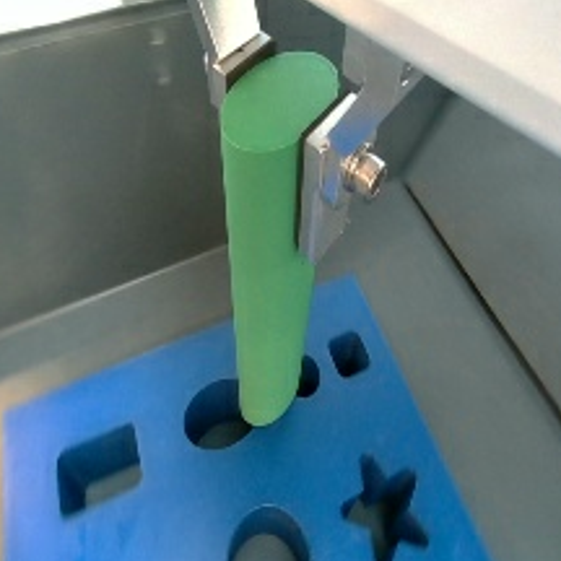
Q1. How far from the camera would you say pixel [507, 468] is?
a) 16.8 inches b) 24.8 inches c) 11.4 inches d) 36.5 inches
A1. c)

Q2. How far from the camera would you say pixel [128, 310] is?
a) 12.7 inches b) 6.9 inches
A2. a)

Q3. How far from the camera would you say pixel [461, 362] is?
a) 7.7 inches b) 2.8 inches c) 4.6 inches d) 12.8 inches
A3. d)

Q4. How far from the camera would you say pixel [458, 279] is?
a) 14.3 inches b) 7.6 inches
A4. a)

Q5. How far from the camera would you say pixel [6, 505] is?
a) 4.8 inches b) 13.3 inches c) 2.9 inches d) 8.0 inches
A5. d)

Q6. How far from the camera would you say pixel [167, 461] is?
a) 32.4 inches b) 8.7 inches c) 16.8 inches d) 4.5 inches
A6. b)

